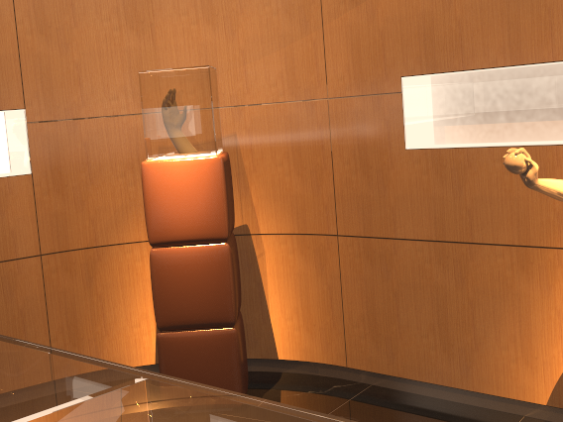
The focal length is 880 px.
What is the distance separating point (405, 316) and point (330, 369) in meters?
0.77

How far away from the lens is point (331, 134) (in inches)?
209

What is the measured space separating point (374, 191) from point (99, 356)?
6.95ft

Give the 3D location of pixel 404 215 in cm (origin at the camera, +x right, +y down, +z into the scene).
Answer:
(70, 3, 502)

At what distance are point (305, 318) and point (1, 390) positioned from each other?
13.0ft

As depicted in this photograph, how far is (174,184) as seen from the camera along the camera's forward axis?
16.0 ft

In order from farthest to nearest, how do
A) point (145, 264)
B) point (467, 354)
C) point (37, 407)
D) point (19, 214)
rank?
point (145, 264) → point (19, 214) → point (467, 354) → point (37, 407)

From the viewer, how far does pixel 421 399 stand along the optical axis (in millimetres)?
5104

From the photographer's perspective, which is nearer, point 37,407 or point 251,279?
point 37,407

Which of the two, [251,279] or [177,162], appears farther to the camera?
[251,279]

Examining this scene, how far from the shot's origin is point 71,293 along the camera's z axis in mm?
5628

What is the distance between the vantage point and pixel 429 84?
15.7ft

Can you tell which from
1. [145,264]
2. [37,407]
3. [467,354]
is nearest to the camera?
[37,407]

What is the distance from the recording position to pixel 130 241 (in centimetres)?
574

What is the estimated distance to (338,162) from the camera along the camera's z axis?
17.4 ft

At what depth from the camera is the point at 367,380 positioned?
545cm

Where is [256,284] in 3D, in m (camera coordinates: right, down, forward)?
(-0.17, 0.48, 5.74)

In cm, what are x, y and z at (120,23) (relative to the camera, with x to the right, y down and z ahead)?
(-103, -120, 559)

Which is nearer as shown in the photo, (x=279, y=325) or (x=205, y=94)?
(x=205, y=94)

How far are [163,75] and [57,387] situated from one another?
3.31 m

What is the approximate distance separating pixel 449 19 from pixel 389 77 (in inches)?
19.4

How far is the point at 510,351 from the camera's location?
467cm

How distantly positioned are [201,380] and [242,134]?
1597 mm
